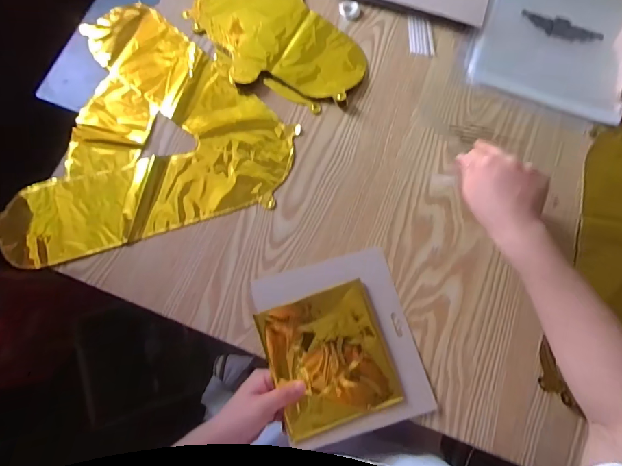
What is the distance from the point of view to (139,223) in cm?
49.2

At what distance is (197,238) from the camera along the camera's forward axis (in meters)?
0.49

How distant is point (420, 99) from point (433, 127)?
4.5cm

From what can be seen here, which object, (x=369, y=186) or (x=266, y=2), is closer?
(x=369, y=186)

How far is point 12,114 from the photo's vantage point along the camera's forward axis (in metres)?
0.90

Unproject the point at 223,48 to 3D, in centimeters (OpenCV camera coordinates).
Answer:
(-12.4, -26.2, 55.6)

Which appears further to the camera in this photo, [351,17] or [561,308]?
[351,17]

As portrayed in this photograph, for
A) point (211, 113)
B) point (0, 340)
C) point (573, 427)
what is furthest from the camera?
point (0, 340)

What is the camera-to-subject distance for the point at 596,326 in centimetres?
35.6

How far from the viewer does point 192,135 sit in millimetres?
526

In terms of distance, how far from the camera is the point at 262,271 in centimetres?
48.1

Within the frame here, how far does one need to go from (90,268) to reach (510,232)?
1.581 ft

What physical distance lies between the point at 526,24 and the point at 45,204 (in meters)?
0.71

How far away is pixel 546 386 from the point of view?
454 millimetres

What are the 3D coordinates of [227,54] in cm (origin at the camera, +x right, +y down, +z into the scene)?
(-11.9, -25.3, 55.6)

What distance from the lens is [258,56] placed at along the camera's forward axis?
544mm

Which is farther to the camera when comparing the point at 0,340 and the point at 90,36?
the point at 0,340

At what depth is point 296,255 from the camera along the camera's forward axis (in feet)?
1.60

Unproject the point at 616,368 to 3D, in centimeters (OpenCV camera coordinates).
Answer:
(26.7, 11.8, 34.3)

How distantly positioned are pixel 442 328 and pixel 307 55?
0.41m

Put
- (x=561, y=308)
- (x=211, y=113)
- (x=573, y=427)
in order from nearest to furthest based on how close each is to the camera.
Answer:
1. (x=561, y=308)
2. (x=573, y=427)
3. (x=211, y=113)

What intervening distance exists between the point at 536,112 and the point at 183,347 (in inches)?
45.81

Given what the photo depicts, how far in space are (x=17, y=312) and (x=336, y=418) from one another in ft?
2.88
